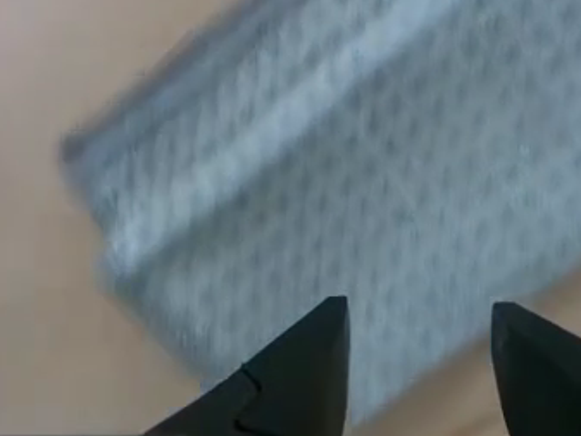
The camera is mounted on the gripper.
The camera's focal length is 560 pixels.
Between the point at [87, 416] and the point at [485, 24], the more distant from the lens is the point at [87, 416].
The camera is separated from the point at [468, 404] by 5.9 inches.
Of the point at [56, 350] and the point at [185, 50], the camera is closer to the point at [185, 50].
